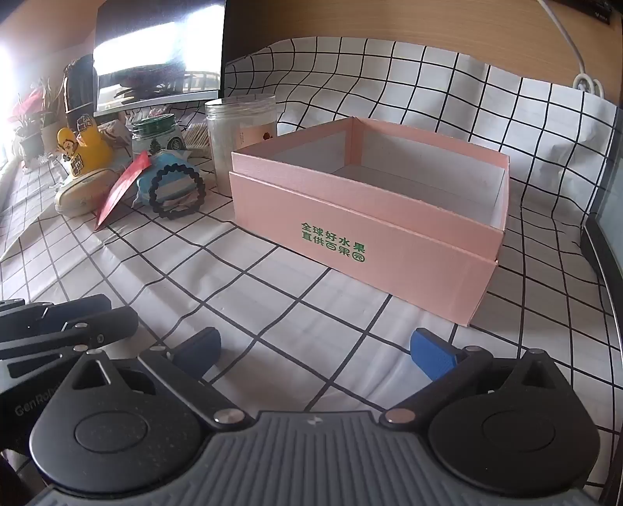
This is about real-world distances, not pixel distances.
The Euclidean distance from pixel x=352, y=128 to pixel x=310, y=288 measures 226 mm.
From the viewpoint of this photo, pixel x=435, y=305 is 153 mm away.
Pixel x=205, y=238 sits 222 mm from the camera.
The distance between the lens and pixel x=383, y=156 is 311 mm.
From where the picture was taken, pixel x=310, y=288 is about 177 mm away.
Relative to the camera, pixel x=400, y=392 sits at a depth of 118 mm.
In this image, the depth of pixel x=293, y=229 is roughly 192 mm.
